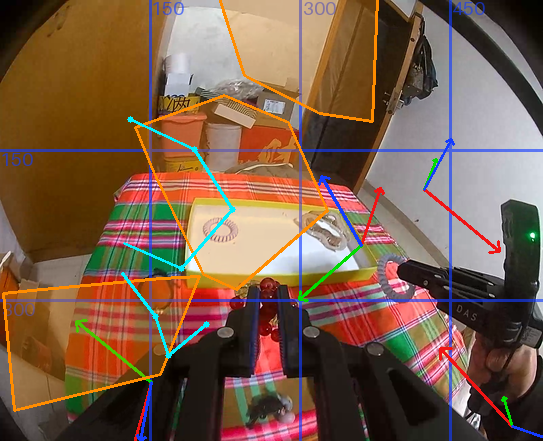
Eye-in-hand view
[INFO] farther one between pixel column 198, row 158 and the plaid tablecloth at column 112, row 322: pixel column 198, row 158
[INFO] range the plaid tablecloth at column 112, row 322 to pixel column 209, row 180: 0.344 metres
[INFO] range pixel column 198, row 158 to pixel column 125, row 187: 0.635 metres
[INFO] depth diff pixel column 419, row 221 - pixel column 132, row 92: 1.120 metres
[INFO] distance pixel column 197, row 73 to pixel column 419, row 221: 2.028 metres
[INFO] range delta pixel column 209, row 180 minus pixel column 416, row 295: 0.119 metres
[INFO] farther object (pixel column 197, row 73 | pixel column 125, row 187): pixel column 197, row 73
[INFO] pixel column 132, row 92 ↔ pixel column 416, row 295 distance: 0.890 metres
